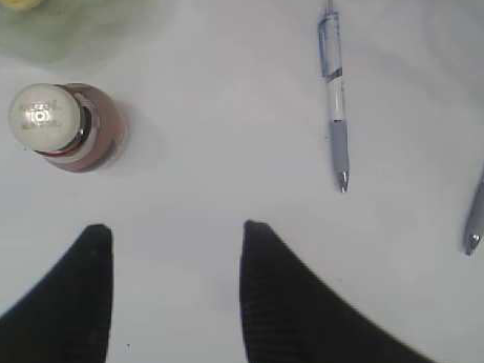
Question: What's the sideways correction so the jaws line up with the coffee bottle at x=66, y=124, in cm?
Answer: Around 5.0 cm left.

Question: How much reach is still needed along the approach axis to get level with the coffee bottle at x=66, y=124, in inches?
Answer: Approx. 4.9 in.

